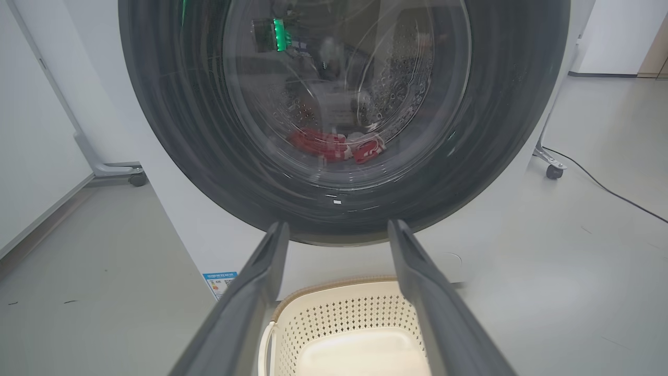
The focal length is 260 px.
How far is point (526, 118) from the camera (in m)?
0.28
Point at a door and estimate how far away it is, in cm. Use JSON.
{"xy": [172, 131], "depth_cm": 26.6}
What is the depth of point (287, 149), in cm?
35.2
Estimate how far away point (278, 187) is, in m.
0.33
